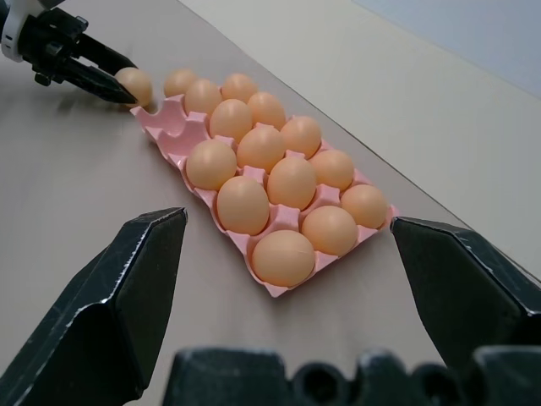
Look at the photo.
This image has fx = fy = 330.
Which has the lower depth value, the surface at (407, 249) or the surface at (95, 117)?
surface at (407, 249)

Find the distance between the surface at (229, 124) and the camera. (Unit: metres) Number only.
0.309

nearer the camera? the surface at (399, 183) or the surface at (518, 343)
surface at (518, 343)

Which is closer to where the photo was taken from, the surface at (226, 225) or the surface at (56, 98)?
surface at (226, 225)

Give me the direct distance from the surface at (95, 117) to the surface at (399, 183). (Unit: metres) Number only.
0.336

